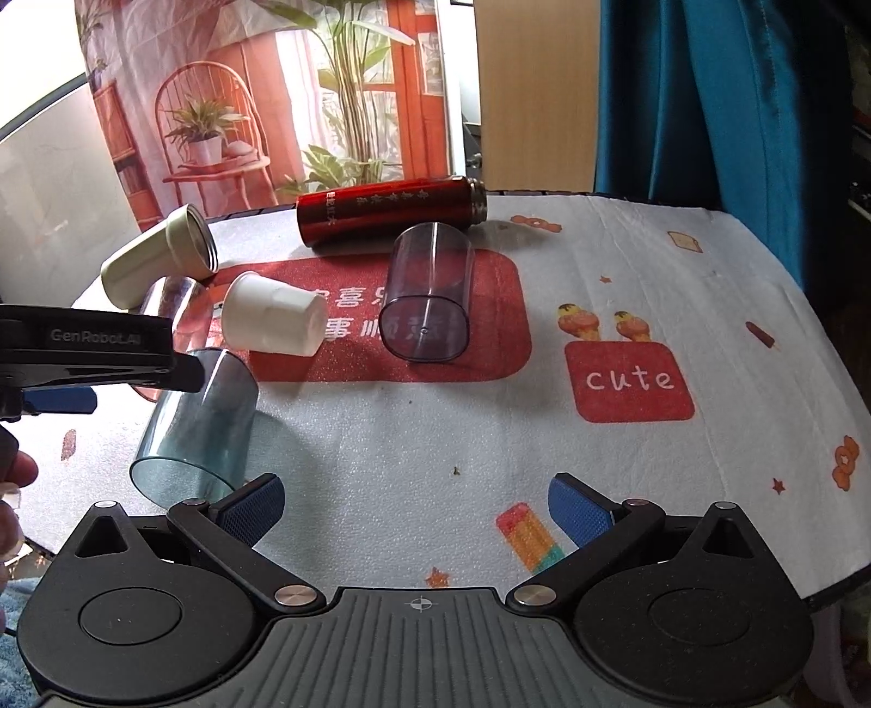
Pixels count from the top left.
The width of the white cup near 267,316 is 54 mm.
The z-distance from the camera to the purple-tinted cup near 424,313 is 262 mm.
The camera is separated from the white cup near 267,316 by 278 mm.
